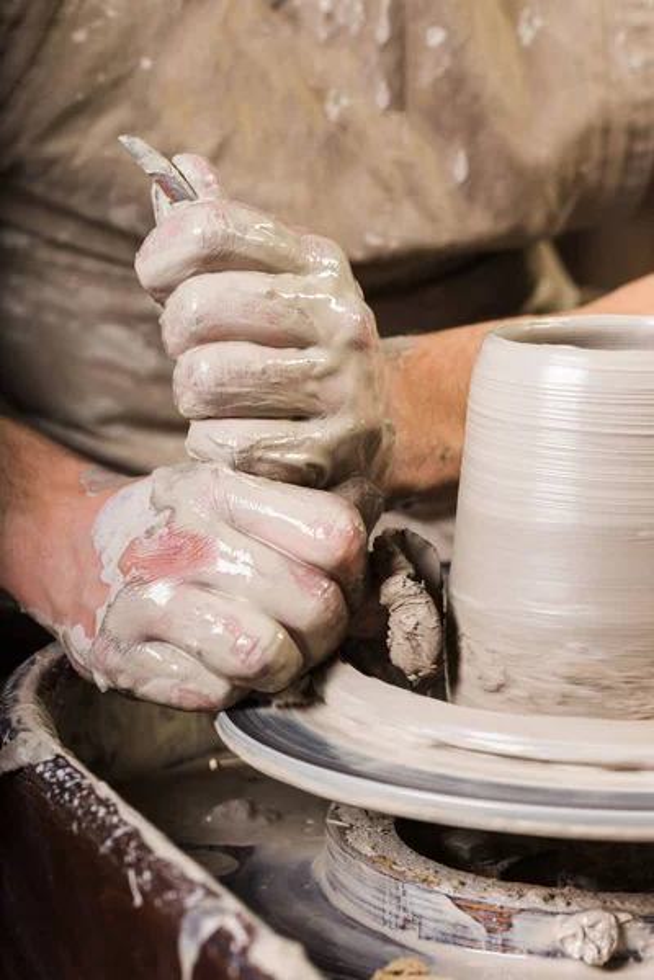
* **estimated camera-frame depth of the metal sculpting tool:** 654 millimetres
